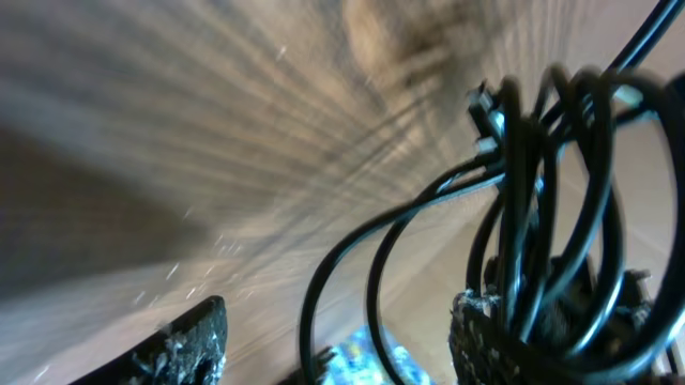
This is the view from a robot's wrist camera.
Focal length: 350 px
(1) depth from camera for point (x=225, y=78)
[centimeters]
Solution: 6.3
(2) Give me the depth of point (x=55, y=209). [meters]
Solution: 0.057
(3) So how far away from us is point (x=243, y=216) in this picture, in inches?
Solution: 4.0
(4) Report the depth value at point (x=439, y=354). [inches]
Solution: 35.7
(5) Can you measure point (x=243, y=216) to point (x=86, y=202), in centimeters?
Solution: 4.4
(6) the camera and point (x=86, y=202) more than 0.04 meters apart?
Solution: yes
